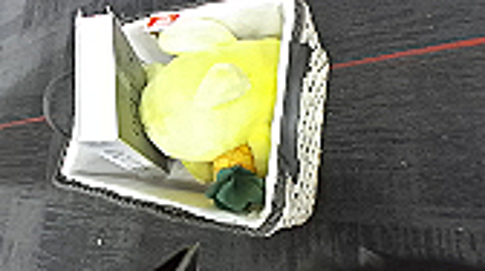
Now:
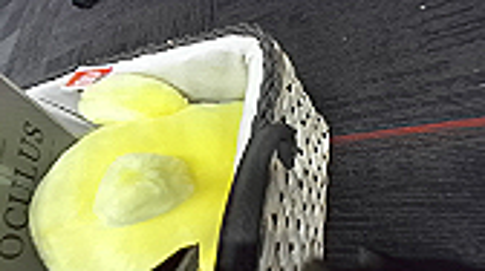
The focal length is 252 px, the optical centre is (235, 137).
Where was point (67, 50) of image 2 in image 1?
[90, 1]
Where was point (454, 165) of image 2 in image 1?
[407, 79]
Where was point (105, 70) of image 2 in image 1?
[174, 15]
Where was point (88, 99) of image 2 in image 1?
[170, 36]
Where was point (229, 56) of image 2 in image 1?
[269, 4]
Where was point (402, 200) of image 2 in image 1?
[373, 103]
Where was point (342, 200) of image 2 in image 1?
[334, 107]
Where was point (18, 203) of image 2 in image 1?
[133, 104]
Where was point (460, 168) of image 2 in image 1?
[410, 81]
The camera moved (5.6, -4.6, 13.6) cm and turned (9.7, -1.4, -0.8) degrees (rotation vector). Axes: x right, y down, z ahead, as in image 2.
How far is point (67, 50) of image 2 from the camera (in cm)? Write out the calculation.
Same point in image 1: (90, 1)
Lens distortion: small
With the camera's turn undone = (90, 1) rotated by (-9.7, 1.4, 0.8) degrees = (109, 52)
Shift in x = 109 − 67 = 42 px
Pixels from centre = 109 − 235 = -126 px
Depth = (focal length × move right − pixels from centre × move ahead) ÷ shift = (252 × 5.6 − (-126) × 13.6) ÷ 42 = (1411.2 − (-1713.6)) ÷ 42 = 3124.8 ÷ 42 = 74.4 cm
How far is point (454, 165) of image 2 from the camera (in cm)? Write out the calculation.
Same point in image 1: (407, 79)
Lens distortion: small
With the camera's turn undone = (407, 79) rotated by (-9.7, 1.4, 0.8) degrees = (412, 124)
Shift in x = 412 − 454 = -42 px
Pixels from centre = 412 − 235 = 177 px
Depth = (focal length × move right − pixels from centre × move ahead) ÷ shift = (252 × 5.6 − 177 × 13.6) ÷ (-42) = (1411.2 − 2407.2) ÷ (-42) = -996 ÷ (-42) = 23.7 cm
